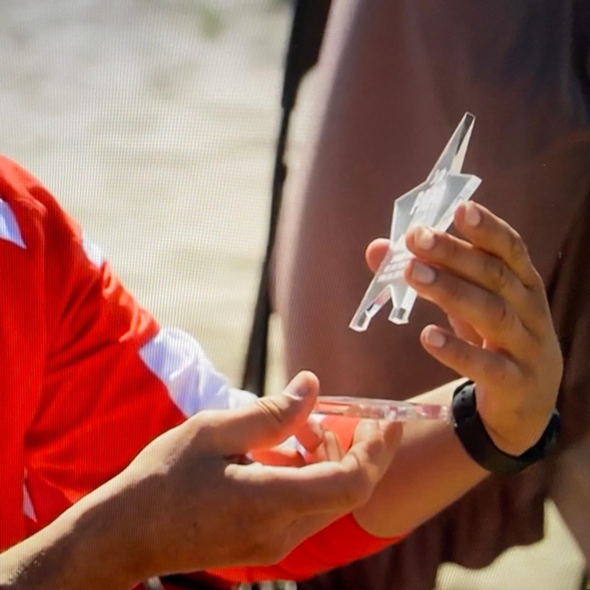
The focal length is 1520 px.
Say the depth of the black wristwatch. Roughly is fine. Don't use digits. Ninety-six centimetres
